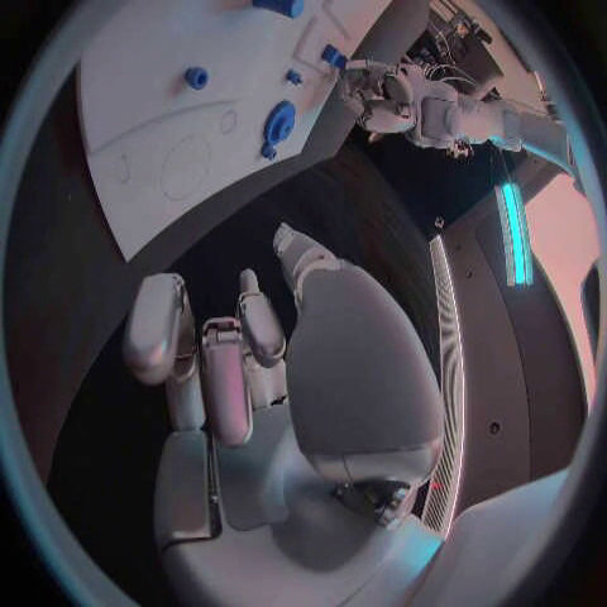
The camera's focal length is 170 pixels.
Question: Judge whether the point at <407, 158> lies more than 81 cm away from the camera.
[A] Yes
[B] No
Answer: A

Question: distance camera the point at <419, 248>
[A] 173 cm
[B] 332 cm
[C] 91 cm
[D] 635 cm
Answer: A

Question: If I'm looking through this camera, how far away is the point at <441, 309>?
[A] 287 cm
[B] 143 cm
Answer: B

